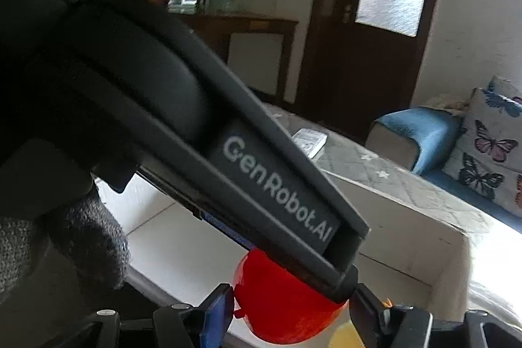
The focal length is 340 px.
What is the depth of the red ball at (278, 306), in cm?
15.1
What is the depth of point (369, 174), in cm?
47.4
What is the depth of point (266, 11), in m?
2.239
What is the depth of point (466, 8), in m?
1.410
